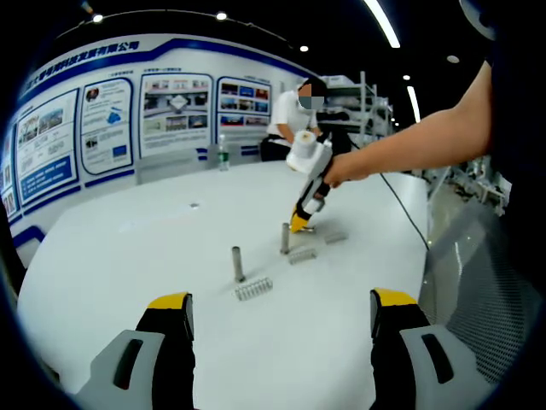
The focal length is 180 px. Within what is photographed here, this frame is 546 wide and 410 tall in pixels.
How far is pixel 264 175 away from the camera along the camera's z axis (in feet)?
3.124

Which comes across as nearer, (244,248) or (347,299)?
(347,299)

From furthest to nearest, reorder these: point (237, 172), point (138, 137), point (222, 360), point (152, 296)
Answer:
point (138, 137), point (237, 172), point (152, 296), point (222, 360)

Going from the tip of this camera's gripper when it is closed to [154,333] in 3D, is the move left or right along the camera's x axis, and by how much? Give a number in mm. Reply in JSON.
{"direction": "left", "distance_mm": 59}

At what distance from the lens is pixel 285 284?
0.815ft

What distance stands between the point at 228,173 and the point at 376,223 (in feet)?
2.664

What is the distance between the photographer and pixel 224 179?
2.793ft

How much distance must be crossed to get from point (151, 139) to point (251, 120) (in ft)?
4.913

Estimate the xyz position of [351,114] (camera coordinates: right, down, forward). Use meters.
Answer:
(1.197, -1.524, 2.445)

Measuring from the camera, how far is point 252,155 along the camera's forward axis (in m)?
2.754

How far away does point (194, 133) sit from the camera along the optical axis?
6.535ft

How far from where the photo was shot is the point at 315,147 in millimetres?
292

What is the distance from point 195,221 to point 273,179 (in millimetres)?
503

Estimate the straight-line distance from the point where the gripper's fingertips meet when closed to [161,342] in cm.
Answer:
8.5

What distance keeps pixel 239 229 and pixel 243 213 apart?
84 millimetres

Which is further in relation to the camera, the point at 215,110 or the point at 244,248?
the point at 215,110

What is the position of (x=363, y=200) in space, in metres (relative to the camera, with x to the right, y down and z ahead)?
(0.320, -0.035, 0.616)

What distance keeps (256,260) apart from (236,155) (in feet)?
7.317

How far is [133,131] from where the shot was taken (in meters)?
1.416

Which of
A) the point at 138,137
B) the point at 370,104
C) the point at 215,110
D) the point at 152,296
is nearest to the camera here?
the point at 152,296

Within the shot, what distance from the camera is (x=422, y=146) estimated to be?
0.694 feet

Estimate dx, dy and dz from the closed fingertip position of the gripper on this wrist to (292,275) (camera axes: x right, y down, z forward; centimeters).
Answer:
(1.9, 4.3, 15.2)

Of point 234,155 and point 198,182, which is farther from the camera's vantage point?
point 234,155

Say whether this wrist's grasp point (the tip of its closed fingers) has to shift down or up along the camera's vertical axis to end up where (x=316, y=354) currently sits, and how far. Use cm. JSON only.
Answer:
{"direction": "down", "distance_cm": 9.6}

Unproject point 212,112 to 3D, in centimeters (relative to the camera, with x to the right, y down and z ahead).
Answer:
(-87.0, -129.8, 205.0)

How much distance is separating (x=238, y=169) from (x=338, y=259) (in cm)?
96.3

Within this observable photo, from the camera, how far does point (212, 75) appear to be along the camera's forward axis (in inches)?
71.63
